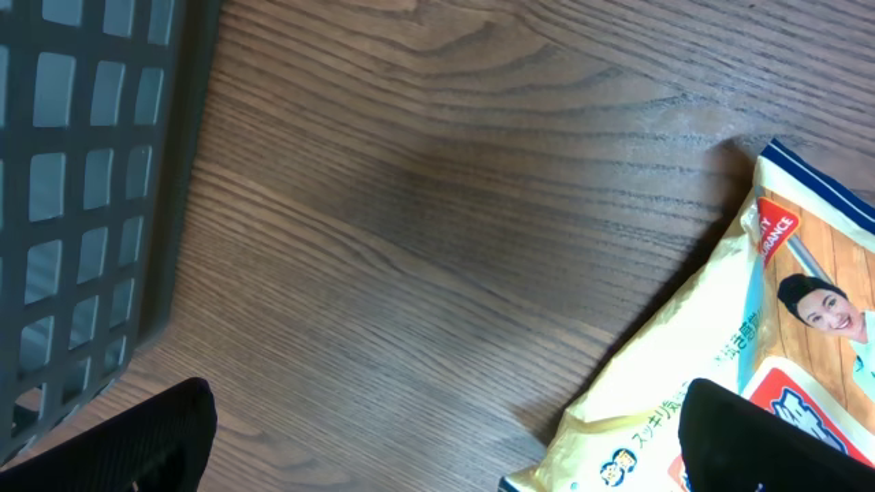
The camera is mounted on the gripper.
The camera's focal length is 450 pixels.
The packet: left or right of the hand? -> right
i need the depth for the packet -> about 7.7 in
